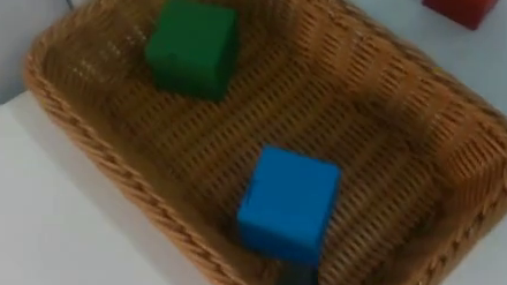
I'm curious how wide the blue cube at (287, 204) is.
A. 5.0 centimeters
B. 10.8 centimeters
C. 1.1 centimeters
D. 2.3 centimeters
A
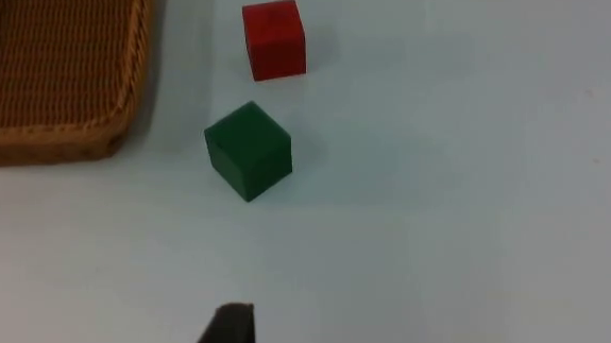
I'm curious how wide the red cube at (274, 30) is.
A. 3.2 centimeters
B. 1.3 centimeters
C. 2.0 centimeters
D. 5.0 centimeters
D
